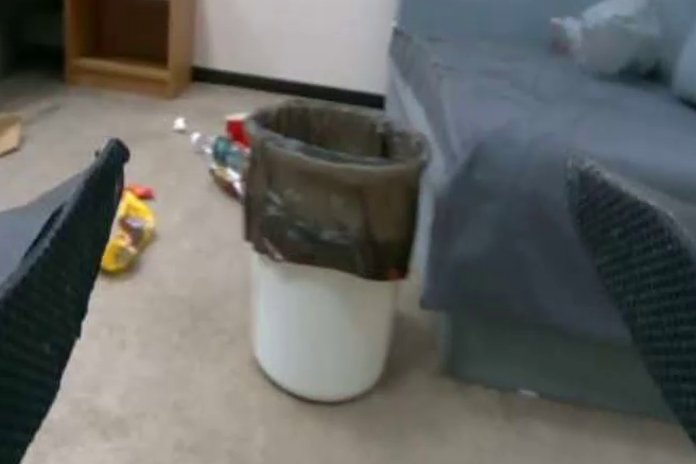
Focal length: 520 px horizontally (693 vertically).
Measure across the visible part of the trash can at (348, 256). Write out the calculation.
True size ≈ 20.6 cm
Opposite edges: (246, 239), (407, 266)
Apparent size = √((407 − 246)² + (266 − 239)²) = 163 px
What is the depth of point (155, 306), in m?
0.82
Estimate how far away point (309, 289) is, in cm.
63.3
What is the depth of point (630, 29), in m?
1.15
